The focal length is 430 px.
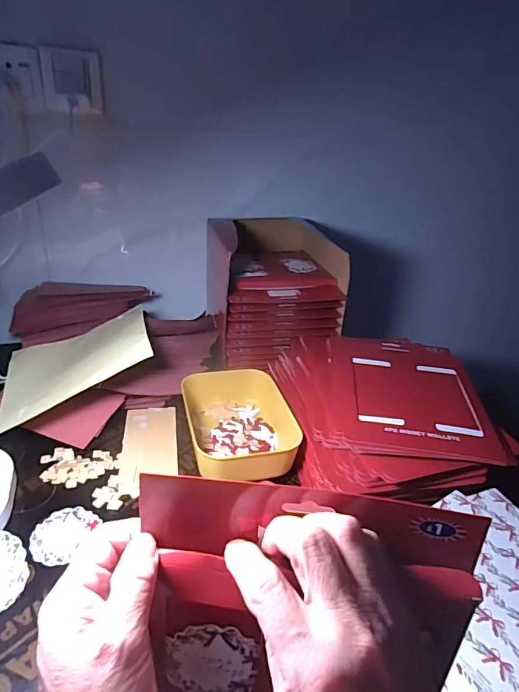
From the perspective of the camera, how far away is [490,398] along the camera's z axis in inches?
60.89

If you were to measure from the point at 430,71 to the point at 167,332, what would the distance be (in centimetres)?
91.5

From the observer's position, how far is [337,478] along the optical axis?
0.496 metres

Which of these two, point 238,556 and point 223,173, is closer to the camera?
point 238,556

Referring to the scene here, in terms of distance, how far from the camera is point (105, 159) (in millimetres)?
773

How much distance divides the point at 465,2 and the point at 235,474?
3.667 ft

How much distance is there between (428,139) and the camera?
111.1cm

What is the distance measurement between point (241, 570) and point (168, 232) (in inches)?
30.47

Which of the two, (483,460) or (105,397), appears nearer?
(483,460)

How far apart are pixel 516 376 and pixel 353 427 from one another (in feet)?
4.133

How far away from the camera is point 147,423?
0.633m

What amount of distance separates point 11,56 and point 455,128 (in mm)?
975

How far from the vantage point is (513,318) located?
1.470 m

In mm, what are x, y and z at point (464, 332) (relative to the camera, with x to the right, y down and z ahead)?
(764, -49, 1608)

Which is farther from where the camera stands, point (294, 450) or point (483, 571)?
point (294, 450)

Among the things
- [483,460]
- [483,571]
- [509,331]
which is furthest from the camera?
[509,331]

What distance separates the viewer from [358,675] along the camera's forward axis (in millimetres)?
180

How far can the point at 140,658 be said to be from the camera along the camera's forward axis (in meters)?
0.204

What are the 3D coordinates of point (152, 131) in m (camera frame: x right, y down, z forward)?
(-0.194, -0.389, 0.784)

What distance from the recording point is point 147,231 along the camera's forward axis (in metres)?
0.874

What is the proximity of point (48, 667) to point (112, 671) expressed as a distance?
3.1cm

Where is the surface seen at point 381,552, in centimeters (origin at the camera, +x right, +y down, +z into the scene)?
(6.4, 10.7, 22.4)

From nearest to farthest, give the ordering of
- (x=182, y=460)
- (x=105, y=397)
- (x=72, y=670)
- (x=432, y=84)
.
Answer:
(x=72, y=670), (x=182, y=460), (x=105, y=397), (x=432, y=84)
